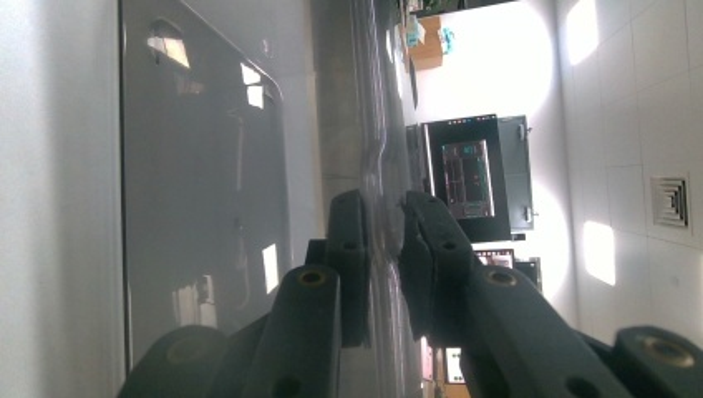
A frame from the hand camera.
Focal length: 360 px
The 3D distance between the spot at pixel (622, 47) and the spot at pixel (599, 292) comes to 2.14 m.
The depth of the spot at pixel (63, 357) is 0.11 m.
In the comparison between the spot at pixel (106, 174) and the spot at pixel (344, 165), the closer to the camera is the spot at pixel (344, 165).
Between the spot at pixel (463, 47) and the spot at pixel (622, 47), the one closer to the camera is the spot at pixel (622, 47).
